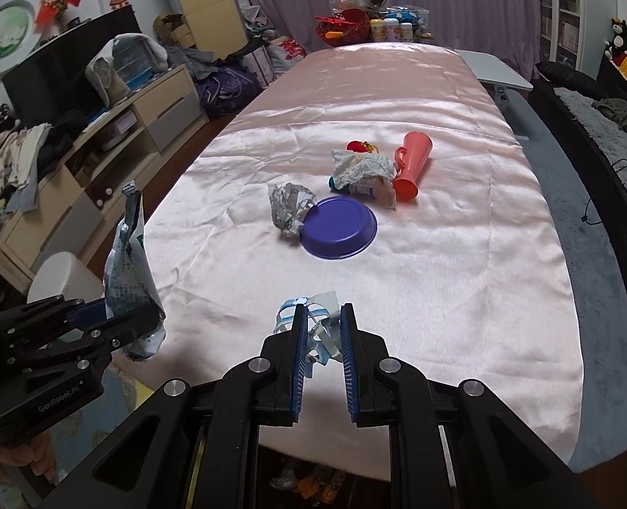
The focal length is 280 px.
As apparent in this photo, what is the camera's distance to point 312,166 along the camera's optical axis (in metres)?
0.344

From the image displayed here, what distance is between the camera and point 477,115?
347 millimetres

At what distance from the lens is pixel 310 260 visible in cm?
25.6

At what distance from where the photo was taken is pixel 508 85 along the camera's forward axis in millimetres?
726

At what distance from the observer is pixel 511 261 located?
20.2 centimetres

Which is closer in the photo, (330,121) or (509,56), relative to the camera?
(330,121)

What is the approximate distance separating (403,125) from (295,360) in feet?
1.252

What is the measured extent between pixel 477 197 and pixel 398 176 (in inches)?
3.62

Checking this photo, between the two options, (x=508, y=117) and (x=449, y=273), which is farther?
(x=508, y=117)

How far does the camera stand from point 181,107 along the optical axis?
1399 mm

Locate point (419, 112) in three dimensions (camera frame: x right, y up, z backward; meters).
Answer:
(0.170, 0.227, -0.376)

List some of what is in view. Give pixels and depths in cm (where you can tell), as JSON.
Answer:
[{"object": "red basket", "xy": [343, 27], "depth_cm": 75.3}, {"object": "red cup", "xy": [412, 165], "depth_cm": 27.0}, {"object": "crumpled white paper wad", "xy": [364, 169], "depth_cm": 26.3}, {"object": "crumpled clear-and-blue plastic scrap", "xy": [316, 310]}, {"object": "purple lid", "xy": [339, 227], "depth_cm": 25.3}]

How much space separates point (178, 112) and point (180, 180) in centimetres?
138.6

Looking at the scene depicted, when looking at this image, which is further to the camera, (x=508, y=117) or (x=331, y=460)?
(x=508, y=117)

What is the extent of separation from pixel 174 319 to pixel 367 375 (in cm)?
23.3

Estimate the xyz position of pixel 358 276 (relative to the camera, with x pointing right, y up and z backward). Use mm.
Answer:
(39, -19, -234)

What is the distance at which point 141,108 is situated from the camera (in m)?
1.144

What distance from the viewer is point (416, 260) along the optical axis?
229mm
